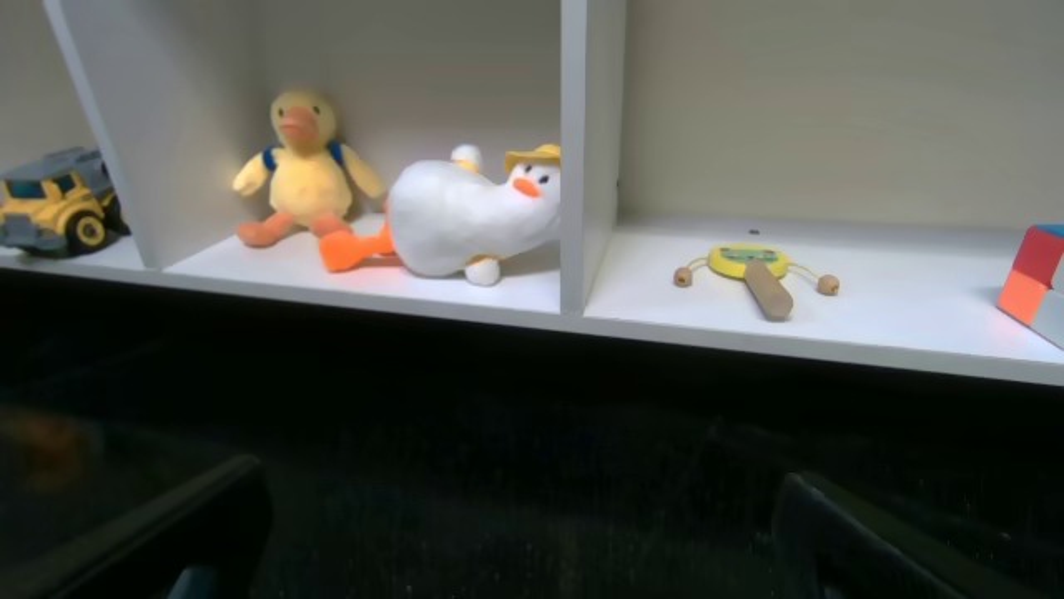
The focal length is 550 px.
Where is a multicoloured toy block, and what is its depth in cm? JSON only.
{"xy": [1033, 297], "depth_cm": 25.6}
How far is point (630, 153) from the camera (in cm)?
38.3
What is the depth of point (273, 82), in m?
0.405
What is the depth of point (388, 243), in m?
0.340
